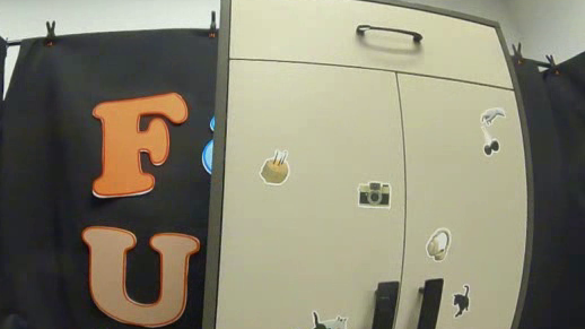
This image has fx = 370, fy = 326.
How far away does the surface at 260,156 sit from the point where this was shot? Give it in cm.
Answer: 47.6 centimetres
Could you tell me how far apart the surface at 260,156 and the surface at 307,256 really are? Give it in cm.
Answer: 16.2 centimetres
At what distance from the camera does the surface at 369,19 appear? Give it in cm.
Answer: 56.8 centimetres
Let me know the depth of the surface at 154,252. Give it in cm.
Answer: 85.3 centimetres
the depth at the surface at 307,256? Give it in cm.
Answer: 46.4 centimetres
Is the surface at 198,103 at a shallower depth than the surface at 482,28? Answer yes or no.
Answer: No
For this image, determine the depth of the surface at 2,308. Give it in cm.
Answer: 66.6 centimetres
